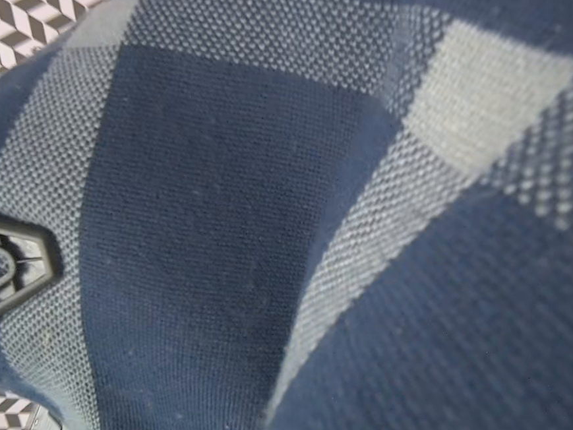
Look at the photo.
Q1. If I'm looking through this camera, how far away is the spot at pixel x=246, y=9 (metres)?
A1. Relative to the camera, the spot at pixel x=246, y=9 sits at a depth of 0.13 m.

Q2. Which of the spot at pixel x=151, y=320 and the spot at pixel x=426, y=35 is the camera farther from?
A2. Between the spot at pixel x=151, y=320 and the spot at pixel x=426, y=35, the greater distance from the camera belongs to the spot at pixel x=151, y=320.

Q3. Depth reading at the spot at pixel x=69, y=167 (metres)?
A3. The distance between the lens and the spot at pixel x=69, y=167 is 0.14 m.

